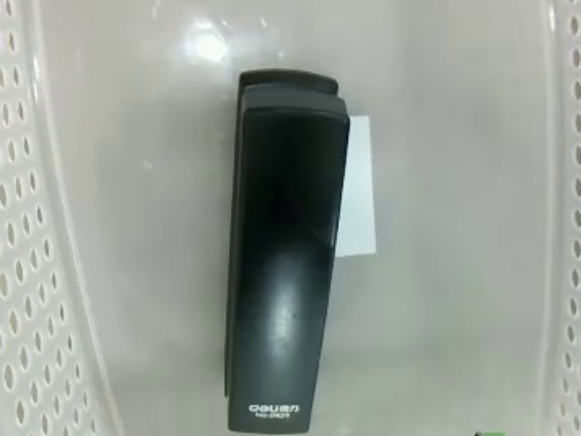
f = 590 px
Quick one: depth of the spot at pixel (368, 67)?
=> about 20.1 centimetres
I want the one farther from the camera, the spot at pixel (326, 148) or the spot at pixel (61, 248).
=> the spot at pixel (61, 248)
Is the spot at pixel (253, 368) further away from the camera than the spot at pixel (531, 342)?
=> no
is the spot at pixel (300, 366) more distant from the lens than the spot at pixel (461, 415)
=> no
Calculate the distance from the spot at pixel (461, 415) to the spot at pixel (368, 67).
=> about 14.7 centimetres
